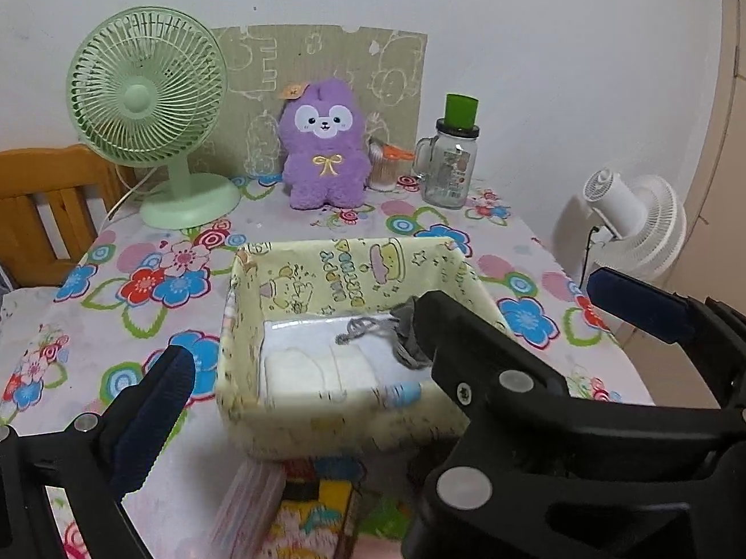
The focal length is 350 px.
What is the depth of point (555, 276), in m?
0.426
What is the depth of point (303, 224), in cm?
51.3
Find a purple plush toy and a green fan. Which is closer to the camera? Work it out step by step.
Purple plush toy: at (321, 128), depth ≈ 52.0 cm
Green fan: at (149, 74), depth ≈ 32.9 cm
Depths: 32.9 < 52.0
Closer to the camera: green fan
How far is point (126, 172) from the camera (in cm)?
58.1
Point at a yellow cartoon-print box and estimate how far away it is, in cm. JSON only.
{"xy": [298, 280], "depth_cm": 31.2}
